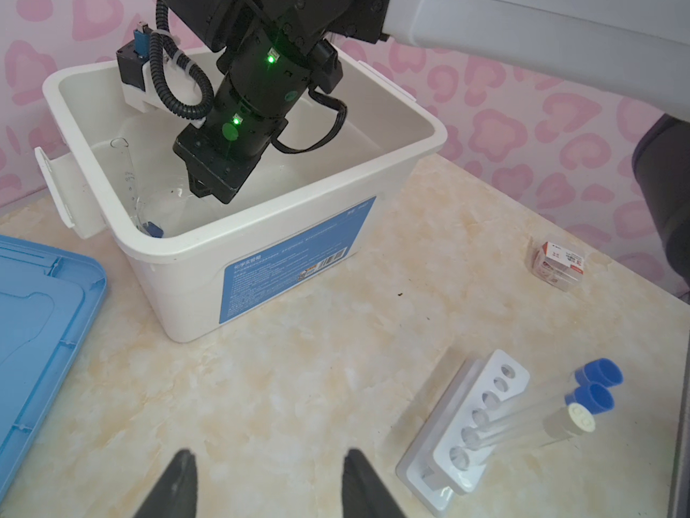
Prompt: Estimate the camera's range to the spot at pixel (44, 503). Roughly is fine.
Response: Maybe 23 centimetres.

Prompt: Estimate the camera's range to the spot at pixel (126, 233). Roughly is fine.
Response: Maybe 20 centimetres.

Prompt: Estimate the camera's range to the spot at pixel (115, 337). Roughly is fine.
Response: Maybe 32 centimetres.

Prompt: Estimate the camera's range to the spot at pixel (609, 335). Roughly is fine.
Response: Maybe 54 centimetres.

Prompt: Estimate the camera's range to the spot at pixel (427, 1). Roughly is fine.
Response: Maybe 20 centimetres.

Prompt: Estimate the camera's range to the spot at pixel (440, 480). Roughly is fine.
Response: Maybe 32 centimetres.

